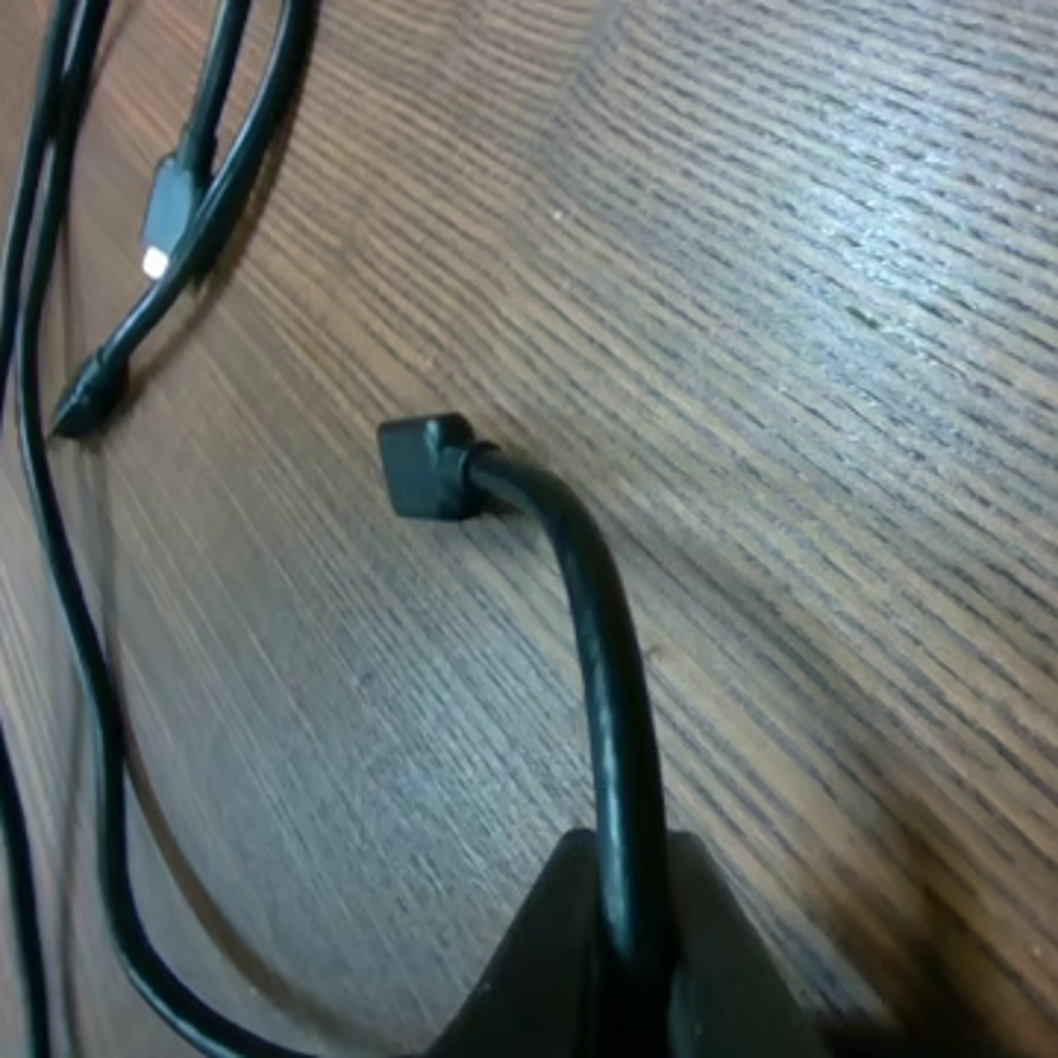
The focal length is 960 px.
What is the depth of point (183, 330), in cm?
21.4
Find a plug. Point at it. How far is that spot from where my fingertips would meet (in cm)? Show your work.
Where the fingertips would meet: pixel (634, 876), depth ≈ 9.5 cm
Plug: pixel (427, 445), depth ≈ 13.4 cm
Ahead = object depth − fingertip depth = 13.4 − 9.5 = 3.9 cm
Right of the fingertips ≈ -2.9 cm
Down from the fingertips ≈ -4.6 cm
Total distance = √(ahead² + right² + down²) = √(3.9² + (-2.9)² + (-4.6)²) = 6.7 cm
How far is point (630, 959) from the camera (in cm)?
7.2
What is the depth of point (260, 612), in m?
0.179
